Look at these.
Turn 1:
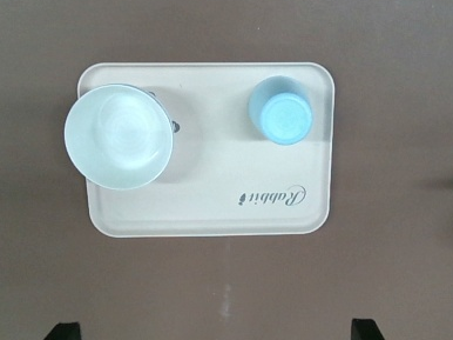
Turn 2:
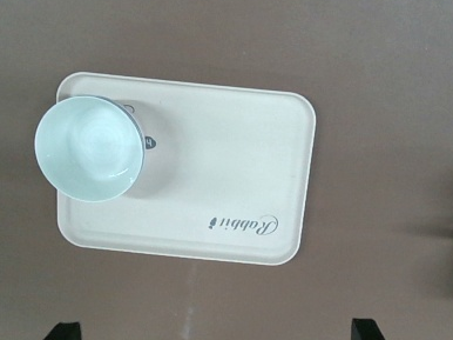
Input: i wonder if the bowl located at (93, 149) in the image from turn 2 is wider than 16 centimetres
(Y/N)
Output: N
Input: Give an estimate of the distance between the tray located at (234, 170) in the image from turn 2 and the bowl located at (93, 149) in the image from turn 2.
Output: Best guess: 16.9 centimetres.
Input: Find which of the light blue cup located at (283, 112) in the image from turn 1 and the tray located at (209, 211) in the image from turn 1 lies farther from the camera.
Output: Probably the tray.
